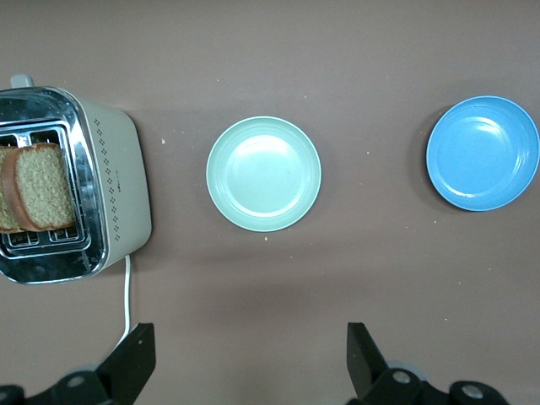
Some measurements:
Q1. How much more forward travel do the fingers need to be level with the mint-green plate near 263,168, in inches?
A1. 16.8 in

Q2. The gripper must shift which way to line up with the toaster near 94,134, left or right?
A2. left

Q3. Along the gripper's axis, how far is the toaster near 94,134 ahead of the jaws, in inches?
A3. 10.8 in

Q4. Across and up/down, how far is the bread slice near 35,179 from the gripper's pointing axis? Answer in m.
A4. left 0.273 m, then up 0.074 m

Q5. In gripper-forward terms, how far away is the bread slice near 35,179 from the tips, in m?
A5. 0.228 m

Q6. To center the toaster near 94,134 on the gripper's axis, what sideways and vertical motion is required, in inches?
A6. left 8.8 in, then up 5.2 in

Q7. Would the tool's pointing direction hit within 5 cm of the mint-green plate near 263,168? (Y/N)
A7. N

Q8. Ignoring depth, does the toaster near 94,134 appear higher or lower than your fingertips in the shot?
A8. higher

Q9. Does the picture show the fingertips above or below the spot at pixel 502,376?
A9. above

